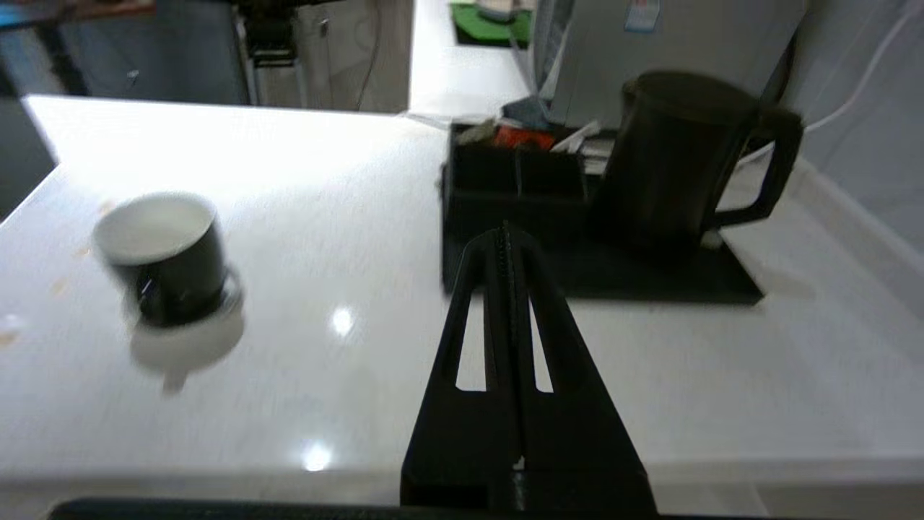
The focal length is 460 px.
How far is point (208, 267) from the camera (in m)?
0.392
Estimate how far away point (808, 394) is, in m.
0.425
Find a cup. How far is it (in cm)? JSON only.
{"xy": [155, 235], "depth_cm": 36.3}
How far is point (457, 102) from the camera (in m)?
0.811
